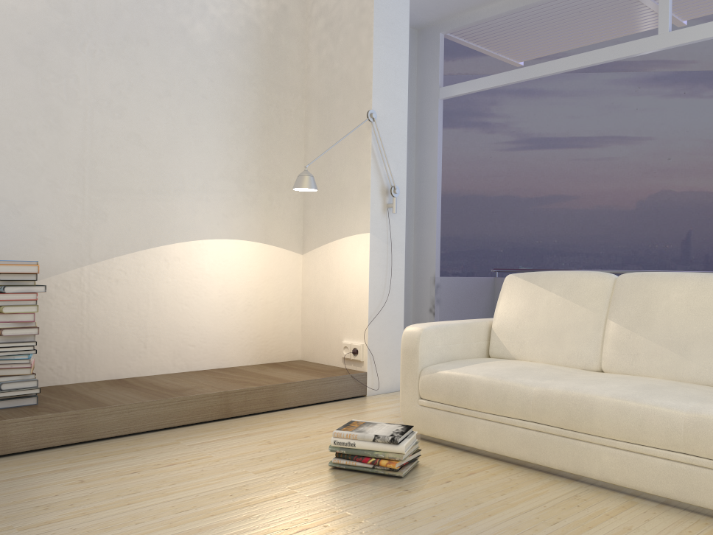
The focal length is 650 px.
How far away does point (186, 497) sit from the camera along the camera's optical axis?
2.39 metres

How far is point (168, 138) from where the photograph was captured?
4.10m

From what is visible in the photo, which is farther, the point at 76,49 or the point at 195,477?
the point at 76,49

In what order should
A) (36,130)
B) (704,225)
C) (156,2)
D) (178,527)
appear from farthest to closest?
1. (704,225)
2. (156,2)
3. (36,130)
4. (178,527)

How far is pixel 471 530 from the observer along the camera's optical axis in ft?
6.98

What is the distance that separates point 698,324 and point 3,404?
10.4ft

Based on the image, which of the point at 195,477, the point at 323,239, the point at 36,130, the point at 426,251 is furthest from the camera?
the point at 426,251

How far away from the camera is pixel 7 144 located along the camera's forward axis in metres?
3.47

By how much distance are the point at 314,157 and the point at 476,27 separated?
11.1 ft

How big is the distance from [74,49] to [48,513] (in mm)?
2620

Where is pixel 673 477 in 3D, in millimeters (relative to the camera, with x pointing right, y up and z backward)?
(1145, -760, -2366)

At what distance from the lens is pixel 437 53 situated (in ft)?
23.8

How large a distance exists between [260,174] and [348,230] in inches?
29.4

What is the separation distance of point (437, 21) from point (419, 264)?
2681mm

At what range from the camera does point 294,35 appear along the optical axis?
4.78m

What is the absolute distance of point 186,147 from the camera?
13.7 feet

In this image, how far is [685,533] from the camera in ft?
7.03

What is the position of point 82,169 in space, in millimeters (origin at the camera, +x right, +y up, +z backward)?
(-1571, 560, -3739)

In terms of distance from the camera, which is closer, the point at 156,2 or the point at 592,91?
the point at 156,2

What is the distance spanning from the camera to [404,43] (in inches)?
179

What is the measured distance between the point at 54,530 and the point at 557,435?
1.91 metres

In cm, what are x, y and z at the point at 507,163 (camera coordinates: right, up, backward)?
(241, 166, -1048)

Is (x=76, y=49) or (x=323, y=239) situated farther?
(x=323, y=239)
